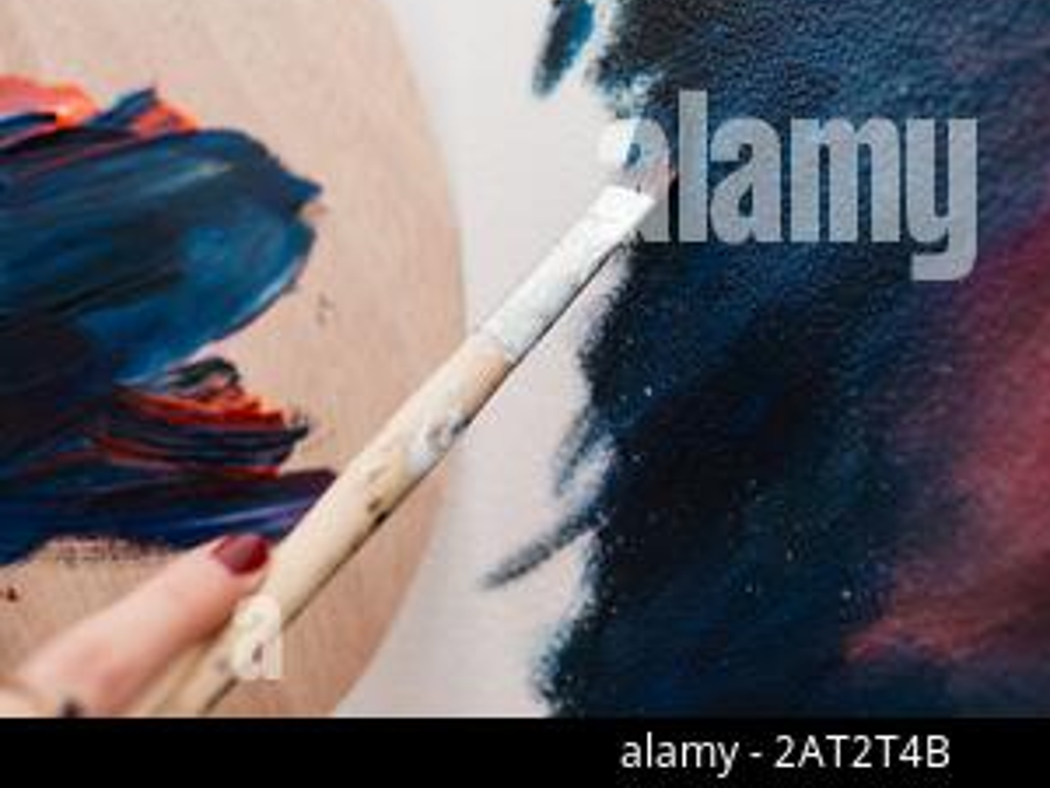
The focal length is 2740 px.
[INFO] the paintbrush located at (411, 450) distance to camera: 54.7 centimeters
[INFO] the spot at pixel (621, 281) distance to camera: 61.5 centimeters
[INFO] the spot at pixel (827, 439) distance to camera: 60.1 centimeters
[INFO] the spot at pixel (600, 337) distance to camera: 62.0 centimeters
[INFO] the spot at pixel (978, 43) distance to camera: 57.7 centimeters
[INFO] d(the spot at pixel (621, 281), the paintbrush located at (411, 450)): 8.4 centimeters
